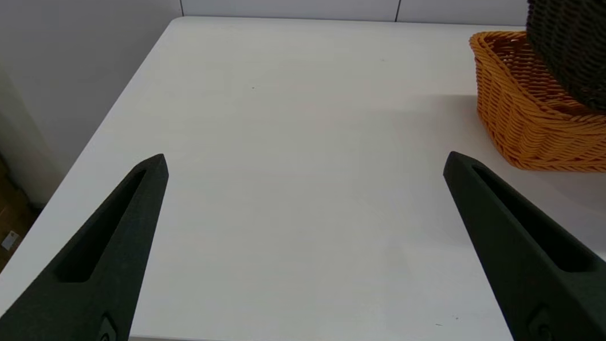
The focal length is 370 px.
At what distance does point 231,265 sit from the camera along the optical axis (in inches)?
12.16

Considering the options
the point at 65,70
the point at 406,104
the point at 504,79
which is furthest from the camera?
the point at 65,70

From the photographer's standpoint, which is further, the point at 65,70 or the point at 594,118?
the point at 65,70

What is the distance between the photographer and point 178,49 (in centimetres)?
58.5

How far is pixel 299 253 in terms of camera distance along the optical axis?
1.056 feet

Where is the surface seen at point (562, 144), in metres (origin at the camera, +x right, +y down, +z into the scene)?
(0.257, -0.025, 0.377)

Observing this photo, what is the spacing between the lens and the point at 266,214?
352 millimetres

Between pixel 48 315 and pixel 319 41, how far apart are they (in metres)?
0.620

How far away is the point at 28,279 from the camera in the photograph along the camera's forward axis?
0.920ft

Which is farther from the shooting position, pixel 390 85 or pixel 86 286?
pixel 390 85

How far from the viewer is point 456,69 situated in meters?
0.585

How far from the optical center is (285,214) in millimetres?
353

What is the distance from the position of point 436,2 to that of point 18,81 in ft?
2.915

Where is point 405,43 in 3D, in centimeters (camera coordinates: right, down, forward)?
(17.3, -21.6, 64.1)

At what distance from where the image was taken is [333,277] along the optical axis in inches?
12.08

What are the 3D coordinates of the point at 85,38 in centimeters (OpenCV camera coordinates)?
(-43.7, -26.4, 72.1)

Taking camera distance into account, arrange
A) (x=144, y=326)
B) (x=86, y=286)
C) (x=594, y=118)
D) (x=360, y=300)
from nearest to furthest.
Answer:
(x=86, y=286) < (x=144, y=326) < (x=360, y=300) < (x=594, y=118)

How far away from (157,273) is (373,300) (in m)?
0.178

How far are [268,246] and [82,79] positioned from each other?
69.9 centimetres

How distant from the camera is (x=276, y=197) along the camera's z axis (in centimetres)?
36.9

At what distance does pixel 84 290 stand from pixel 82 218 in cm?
31.2

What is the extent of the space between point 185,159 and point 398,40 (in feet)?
1.444

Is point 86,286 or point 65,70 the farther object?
point 65,70
